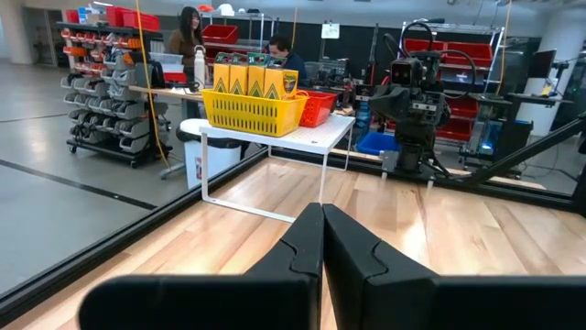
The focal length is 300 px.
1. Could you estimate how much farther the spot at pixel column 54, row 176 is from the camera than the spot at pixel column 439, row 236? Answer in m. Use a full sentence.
The extra depth of the spot at pixel column 54, row 176 over the spot at pixel column 439, row 236 is 1.94 meters.
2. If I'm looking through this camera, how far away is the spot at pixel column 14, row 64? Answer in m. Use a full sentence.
The scene depth at the spot at pixel column 14, row 64 is 5.00 meters.
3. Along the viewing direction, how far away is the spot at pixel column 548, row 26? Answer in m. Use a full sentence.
From the look of it, the spot at pixel column 548, row 26 is 3.55 meters from the camera.
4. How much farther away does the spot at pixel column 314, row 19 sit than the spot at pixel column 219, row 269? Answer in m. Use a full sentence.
Taking the spot at pixel column 219, row 269 as the reference, the spot at pixel column 314, row 19 is farther away by 3.82 meters.
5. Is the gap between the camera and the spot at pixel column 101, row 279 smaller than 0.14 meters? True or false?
False
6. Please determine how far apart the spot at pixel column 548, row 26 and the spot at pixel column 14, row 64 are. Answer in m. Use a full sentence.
distance from the spot at pixel column 548, row 26 to the spot at pixel column 14, row 64 is roughly 7.97 meters
